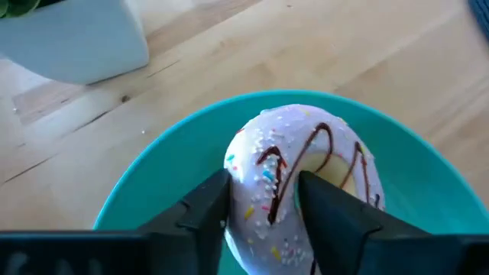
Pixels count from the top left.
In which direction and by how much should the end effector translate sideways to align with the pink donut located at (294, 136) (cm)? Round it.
1 cm right

